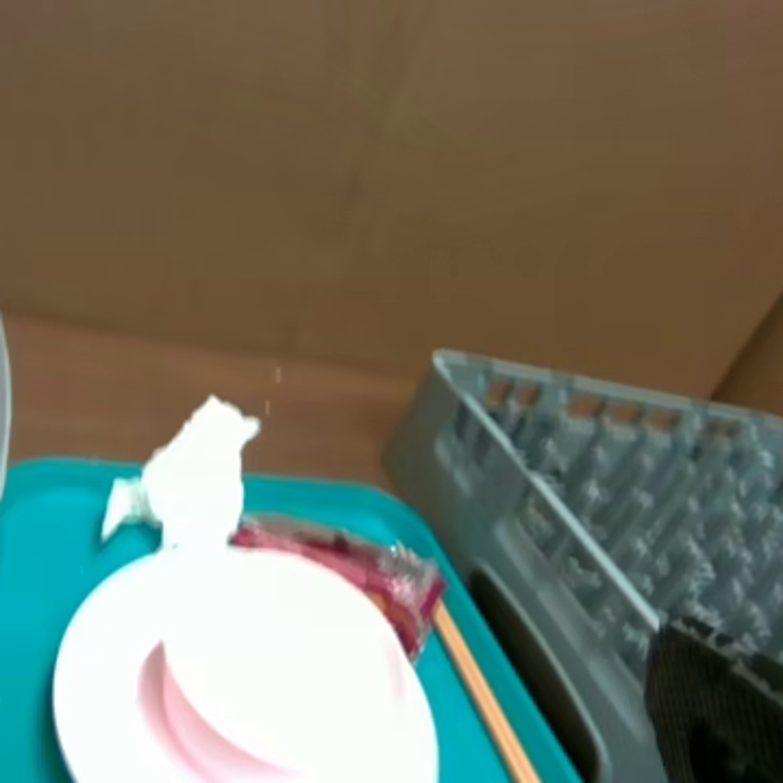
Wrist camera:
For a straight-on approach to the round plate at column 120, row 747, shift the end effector 3.2 in to the left and 7.7 in down.
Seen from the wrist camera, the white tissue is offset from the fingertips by 3.2 in to the left.
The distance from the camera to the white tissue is 17.4 in.
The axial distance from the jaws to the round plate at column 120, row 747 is 5.2 in.
